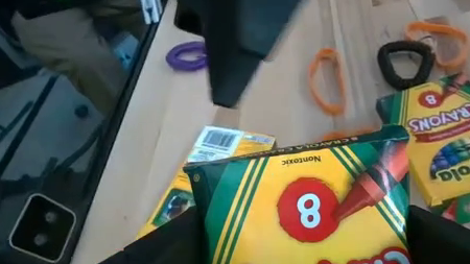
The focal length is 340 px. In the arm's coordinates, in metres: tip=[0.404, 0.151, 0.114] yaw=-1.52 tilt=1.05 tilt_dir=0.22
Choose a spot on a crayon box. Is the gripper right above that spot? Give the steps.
Crayon box: at (310, 233)
Where the gripper would land: (311, 216)
Gap right in the image ~ 0.001 m
Gap up in the image ~ -0.011 m
Image right, in the arm's axes = (cos(yaw), sin(yaw)) = (cos(-1.52), sin(-1.52)) = (0.051, -0.999)
Image up, in the arm's axes = (-sin(yaw), cos(yaw)) = (0.999, 0.051)
Move = gap right * image right + gap up * image up = 0.001 * (0.051, -0.999) + (-0.011) * (0.999, 0.051) = (-0.011, -0.002) m
Goal = tip + move = (0.404, 0.151) + (-0.011, -0.002) = (0.393, 0.149) m
Length of the move = sqrt((-0.011)**2 + (-0.002)**2) = 0.011 m
Lined up (within 0.02 m)? 0.011 < 0.02, so yes
